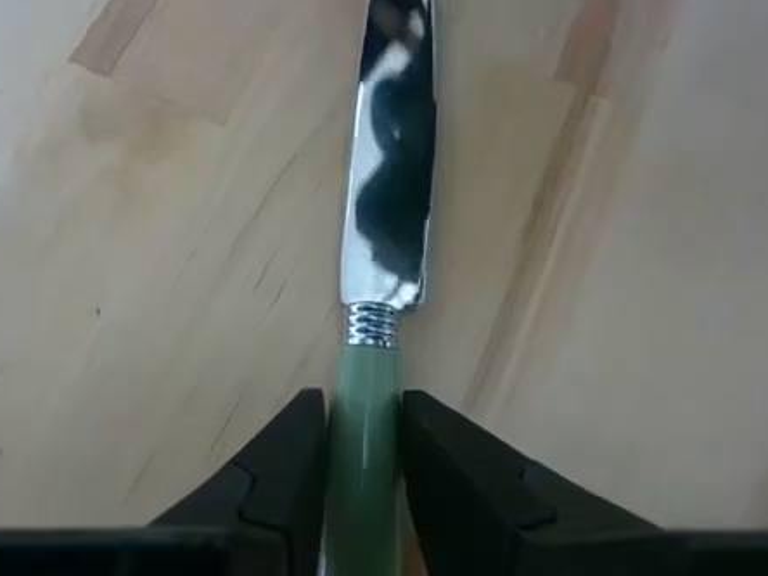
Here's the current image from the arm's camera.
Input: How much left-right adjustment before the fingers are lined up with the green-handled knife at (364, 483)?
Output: Maybe 0.1 cm left.
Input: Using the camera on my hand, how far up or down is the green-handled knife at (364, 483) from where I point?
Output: I'd say 0.6 cm down.
